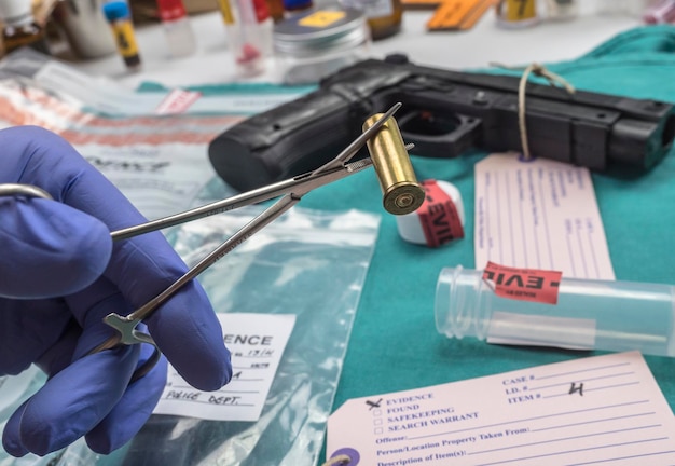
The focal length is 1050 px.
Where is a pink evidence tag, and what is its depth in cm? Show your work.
Position in the image: (523, 283)
Endpoints: (483, 276), (559, 289)
Size in the image = √((559 − 483)² + (289 − 276)²) = 77 px
Real size ≈ 3.0 cm
Distance = focal length × real size ÷ size in the image = 1050 × 3.0 ÷ 77 = 40.9 cm
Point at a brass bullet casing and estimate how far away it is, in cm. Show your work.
Position in the image: (394, 168)
Endpoints: (377, 113), (408, 213)
Size in the image = √((408 − 377)² + (213 − 113)²) = 105 px
Real size ≈ 3.3 cm
Distance = focal length × real size ÷ size in the image = 1050 × 3.3 ÷ 105 = 33.0 cm
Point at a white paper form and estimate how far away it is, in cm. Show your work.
Position in the image: (539, 217)
Endpoints: (476, 179), (612, 269)
Size in the image = √((612 − 476)² + (269 − 179)²) = 163 px
Real size ≈ 7.4 cm
Distance = focal length × real size ÷ size in the image = 1050 × 7.4 ÷ 163 = 47.7 cm
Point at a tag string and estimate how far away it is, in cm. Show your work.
Position in the image: (523, 93)
Endpoints: (523, 156), (542, 65)
Size in the image = √((542 − 523)² + (156 − 65)²) = 93 px
Real size ≈ 4.7 cm
Distance = focal length × real size ÷ size in the image = 1050 × 4.7 ÷ 93 = 53.1 cm
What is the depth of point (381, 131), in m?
0.343
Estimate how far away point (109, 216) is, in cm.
35.8
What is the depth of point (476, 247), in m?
0.464
